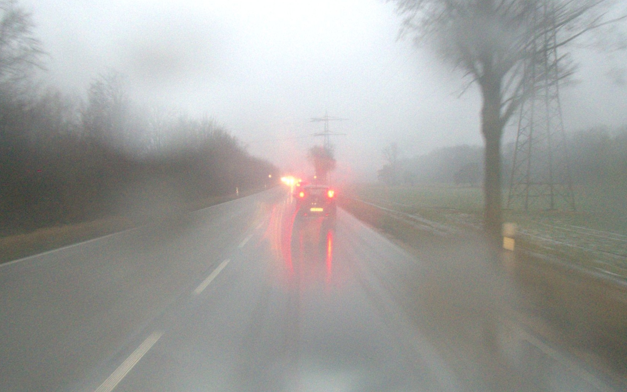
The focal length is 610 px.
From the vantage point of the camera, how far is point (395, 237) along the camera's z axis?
1839 centimetres

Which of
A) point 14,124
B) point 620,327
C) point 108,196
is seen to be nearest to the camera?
point 620,327

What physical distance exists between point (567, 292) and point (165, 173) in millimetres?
37733

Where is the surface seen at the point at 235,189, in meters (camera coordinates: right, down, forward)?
(-7.59, -0.60, 59.94)

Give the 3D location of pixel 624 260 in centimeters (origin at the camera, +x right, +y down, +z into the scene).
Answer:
(1236, 242, 2437)

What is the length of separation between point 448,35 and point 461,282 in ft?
29.7

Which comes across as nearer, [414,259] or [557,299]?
[557,299]

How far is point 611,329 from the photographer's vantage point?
259 inches

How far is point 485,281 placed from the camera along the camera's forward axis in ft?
32.1

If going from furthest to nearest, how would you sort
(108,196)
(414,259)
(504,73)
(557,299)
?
(108,196)
(504,73)
(414,259)
(557,299)

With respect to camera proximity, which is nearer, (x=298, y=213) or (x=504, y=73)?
(x=504, y=73)

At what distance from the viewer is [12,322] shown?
265 inches

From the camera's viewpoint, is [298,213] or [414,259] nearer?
[414,259]

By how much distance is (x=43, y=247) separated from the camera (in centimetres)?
1378

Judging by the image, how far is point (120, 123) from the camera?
118 ft

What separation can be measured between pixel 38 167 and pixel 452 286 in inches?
750

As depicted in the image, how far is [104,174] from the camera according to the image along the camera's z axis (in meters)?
31.6

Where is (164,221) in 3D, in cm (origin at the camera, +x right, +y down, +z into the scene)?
(-576, 93, 2372)

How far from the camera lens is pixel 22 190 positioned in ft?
74.6

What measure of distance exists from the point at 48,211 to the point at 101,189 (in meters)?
5.52

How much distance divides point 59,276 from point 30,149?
1726 centimetres

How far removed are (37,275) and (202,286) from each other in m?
2.83

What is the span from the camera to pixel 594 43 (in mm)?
17727
